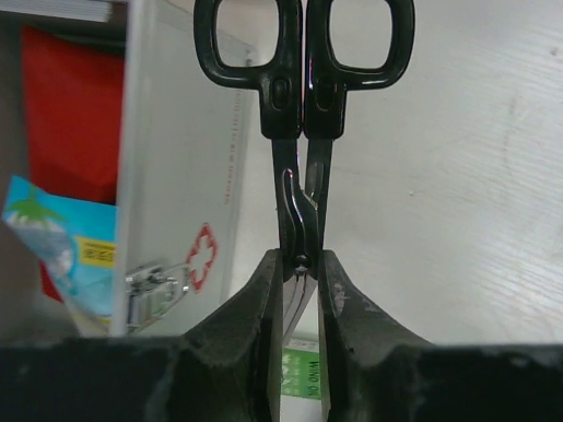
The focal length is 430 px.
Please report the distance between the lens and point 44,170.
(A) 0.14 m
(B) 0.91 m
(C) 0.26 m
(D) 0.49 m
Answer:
(C)
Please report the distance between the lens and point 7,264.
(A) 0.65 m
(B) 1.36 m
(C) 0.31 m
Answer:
(C)
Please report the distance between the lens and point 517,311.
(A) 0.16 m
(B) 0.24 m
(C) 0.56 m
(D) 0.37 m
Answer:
(B)
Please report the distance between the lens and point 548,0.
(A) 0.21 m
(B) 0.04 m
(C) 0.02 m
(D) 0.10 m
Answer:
(A)
